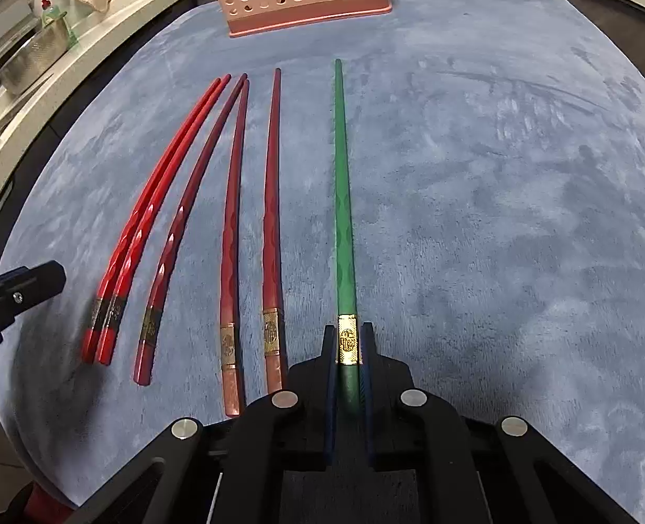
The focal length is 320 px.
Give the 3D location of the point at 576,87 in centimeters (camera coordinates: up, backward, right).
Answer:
(13.6, -16.6, 19.3)

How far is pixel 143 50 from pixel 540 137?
0.549 meters

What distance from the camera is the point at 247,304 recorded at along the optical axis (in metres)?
0.142

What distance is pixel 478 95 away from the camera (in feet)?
0.575

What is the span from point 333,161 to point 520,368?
5.36 inches

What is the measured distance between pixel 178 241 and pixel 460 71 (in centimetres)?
21.9

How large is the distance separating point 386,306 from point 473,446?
72 millimetres

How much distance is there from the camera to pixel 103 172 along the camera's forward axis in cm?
22.8

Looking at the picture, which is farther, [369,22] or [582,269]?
[369,22]

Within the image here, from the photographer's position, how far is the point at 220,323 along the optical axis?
5.41 inches

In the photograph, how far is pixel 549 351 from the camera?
4.03 inches

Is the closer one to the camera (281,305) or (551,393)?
(551,393)

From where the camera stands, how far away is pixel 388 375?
88 mm

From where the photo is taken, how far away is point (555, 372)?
0.322 ft

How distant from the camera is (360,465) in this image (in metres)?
0.102

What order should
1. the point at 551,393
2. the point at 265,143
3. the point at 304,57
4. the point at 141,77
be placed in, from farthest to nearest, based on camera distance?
the point at 141,77
the point at 304,57
the point at 265,143
the point at 551,393

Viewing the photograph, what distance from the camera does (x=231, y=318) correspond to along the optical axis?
0.137m

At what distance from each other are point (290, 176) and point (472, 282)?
10.8 centimetres

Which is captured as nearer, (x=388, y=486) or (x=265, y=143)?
(x=388, y=486)

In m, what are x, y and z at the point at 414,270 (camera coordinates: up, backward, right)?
(-0.003, -0.133, 0.038)

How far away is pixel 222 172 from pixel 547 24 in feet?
1.213

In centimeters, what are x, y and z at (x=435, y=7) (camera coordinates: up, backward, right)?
(27.7, -25.6, 11.5)

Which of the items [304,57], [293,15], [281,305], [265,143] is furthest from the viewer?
[293,15]
